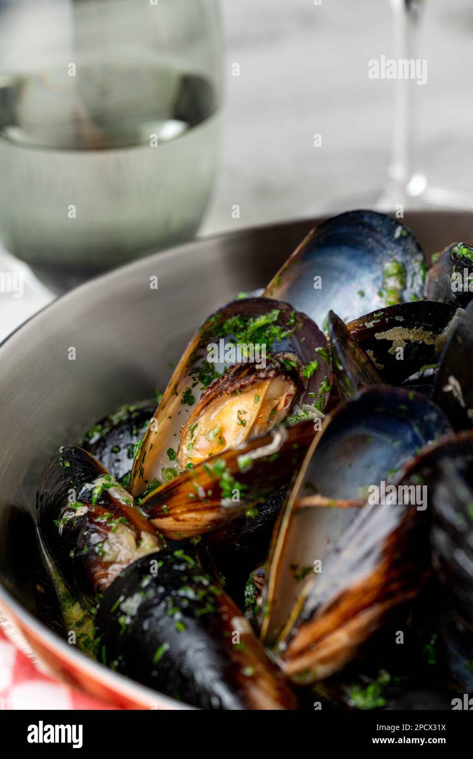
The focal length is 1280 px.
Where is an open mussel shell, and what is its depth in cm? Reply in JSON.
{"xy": [335, 535], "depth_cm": 25.5}
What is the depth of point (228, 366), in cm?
31.2
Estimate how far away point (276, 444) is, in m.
0.25
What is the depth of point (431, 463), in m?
0.23
